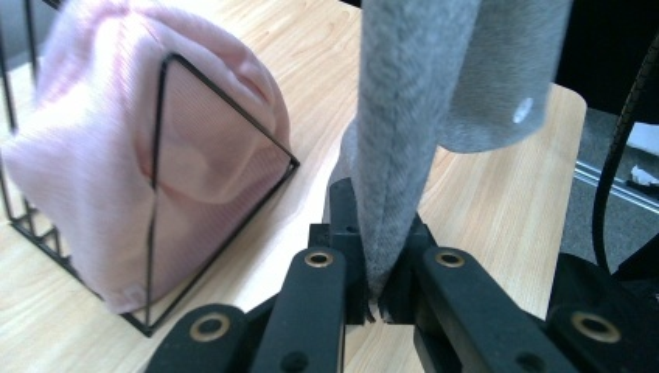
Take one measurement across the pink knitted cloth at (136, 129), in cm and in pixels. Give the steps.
True size ≈ 13.1 cm
Edge pixels: (50, 216), (230, 36)
Apparent size = √((230 − 50)² + (216 − 36)²) = 255 px
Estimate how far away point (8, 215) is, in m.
0.28
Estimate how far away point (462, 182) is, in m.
0.35
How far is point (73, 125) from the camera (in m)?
0.14
